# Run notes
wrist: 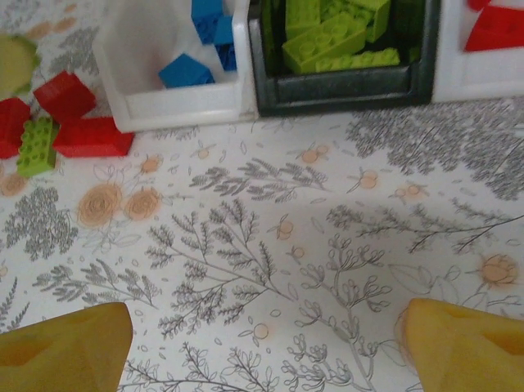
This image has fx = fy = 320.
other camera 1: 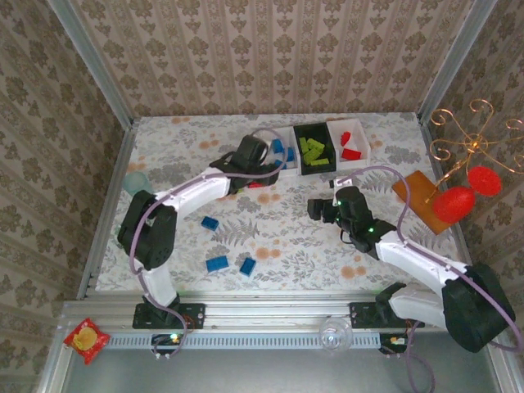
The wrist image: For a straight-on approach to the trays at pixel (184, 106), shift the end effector 62 mm to the left and 30 mm up.
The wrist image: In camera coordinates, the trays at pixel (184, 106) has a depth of 249 mm.
